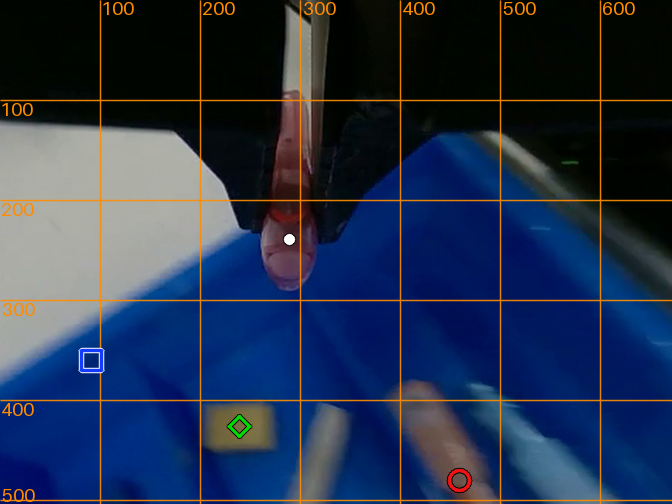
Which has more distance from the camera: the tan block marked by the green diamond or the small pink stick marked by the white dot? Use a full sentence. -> Of the two, the small pink stick marked by the white dot and the tan block marked by the green diamond, the farther is the tan block.
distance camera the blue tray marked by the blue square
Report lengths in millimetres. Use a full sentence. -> From the look of it, the blue tray marked by the blue square is 234 millimetres from the camera.
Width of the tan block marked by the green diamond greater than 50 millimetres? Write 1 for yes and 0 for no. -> 0
